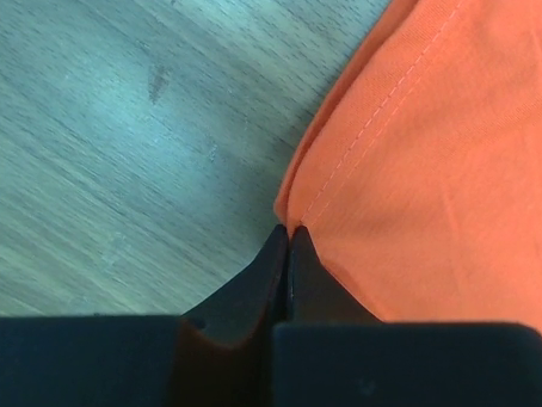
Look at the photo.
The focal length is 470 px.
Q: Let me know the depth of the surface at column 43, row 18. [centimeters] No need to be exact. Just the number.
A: 14
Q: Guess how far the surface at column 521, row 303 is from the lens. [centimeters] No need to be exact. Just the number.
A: 17
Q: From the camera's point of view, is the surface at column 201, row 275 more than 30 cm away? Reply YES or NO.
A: NO.
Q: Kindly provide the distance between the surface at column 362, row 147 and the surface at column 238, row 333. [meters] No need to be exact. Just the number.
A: 0.09
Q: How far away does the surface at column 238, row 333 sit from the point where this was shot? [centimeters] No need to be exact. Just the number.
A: 7
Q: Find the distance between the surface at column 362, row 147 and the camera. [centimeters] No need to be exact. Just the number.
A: 15
